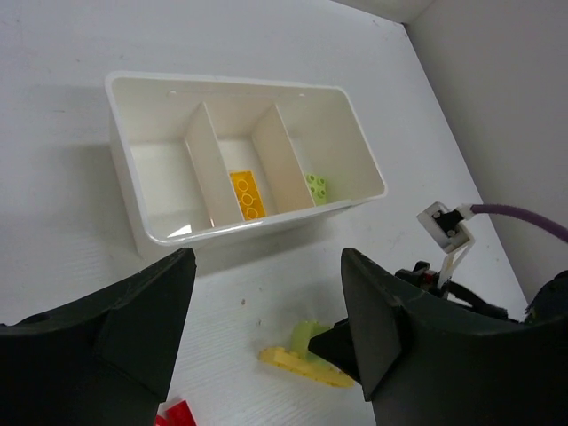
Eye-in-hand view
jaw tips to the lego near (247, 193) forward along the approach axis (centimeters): 17.7
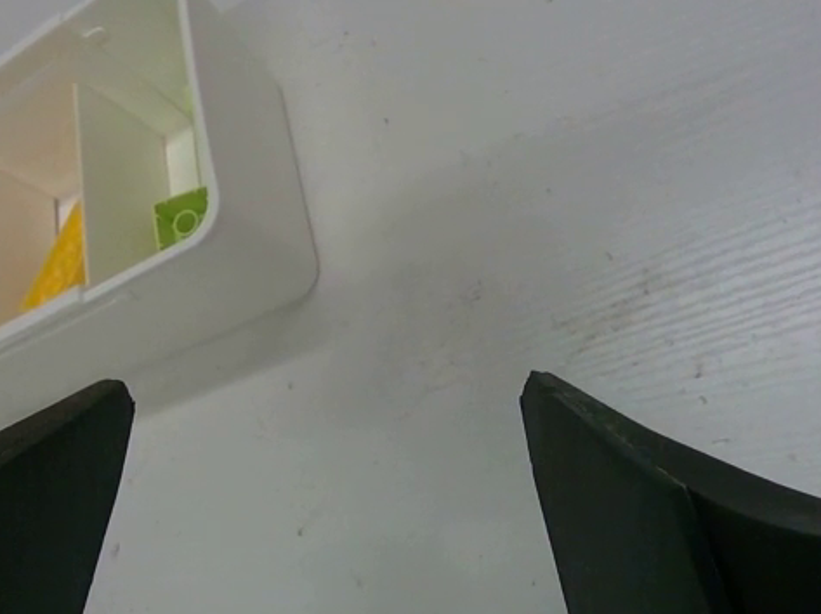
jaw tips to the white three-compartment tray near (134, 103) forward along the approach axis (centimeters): 22.7
